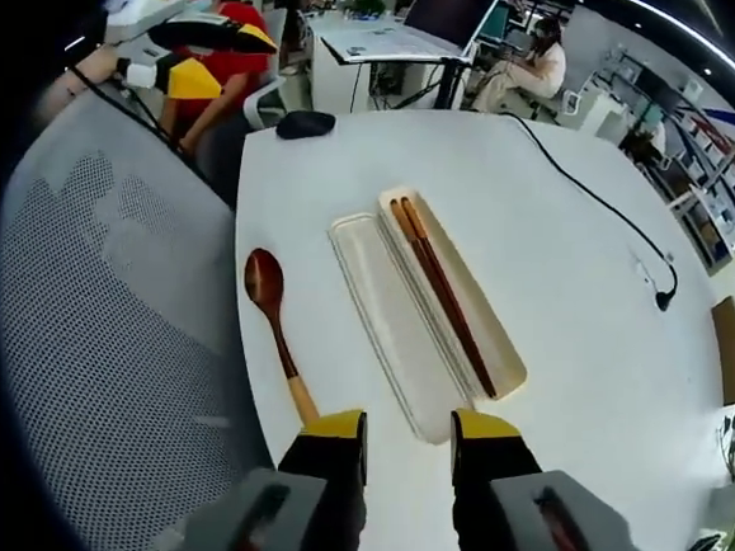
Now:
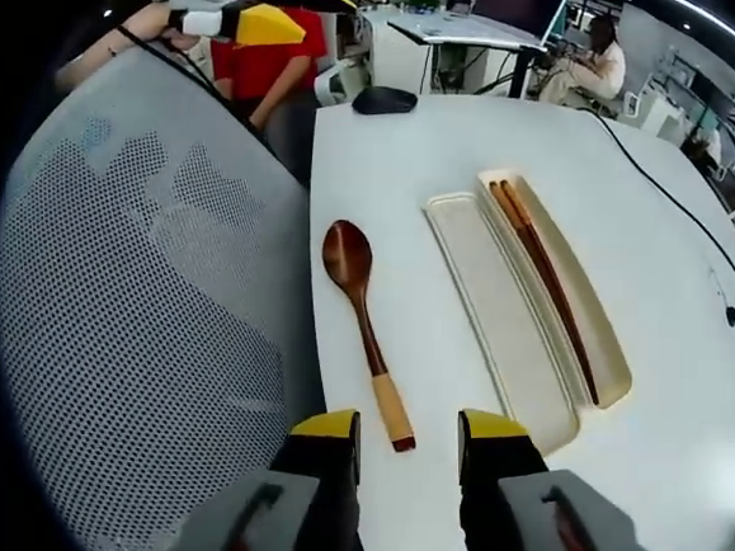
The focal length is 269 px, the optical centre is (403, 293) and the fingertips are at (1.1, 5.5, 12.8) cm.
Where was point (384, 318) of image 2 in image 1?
[295, 330]
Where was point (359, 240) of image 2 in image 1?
[272, 266]
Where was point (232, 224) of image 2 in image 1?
[172, 244]
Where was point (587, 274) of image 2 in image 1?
[475, 279]
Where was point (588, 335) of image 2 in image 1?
[480, 334]
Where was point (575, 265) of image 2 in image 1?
[465, 272]
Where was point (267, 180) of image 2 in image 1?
[199, 204]
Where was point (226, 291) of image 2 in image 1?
[169, 305]
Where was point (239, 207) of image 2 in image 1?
[176, 228]
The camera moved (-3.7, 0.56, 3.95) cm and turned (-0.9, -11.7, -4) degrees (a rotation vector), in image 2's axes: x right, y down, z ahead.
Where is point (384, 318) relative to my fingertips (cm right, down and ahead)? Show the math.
Match in image 1: (295, 330)
Lens distortion: too large to triangulate
Estimated depth ~ 20.0 cm
Right of the camera = (x - centre x) * depth / focal length = (384 - 403) * 20.0 / 269 = -1.4 cm
Down from the camera = (y - centre y) * depth / focal length = (318 - 293) * 20.0 / 269 = 1.9 cm
From the fingertips = (right, down, depth) - fingertips = (-1.4, 1.9, 20.0) - (1.1, 5.5, 12.8) = (-2.5, -3.6, 7.2) cm
Is that point where the fingertips would close? no
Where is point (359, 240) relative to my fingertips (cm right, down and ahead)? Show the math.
Match in image 1: (272, 266)
Lens distortion: too large to triangulate
Estimated depth ~ 21.7 cm
Right of the camera = (x - centre x) * depth / focal length = (359 - 403) * 21.7 / 269 = -3.5 cm
Down from the camera = (y - centre y) * depth / focal length = (240 - 293) * 21.7 / 269 = -4.3 cm
From the fingertips = (right, down, depth) - fingertips = (-3.5, -4.3, 21.7) - (1.1, 5.5, 12.8) = (-4.6, -9.8, 8.9) cm
Is that point where the fingertips would close? no
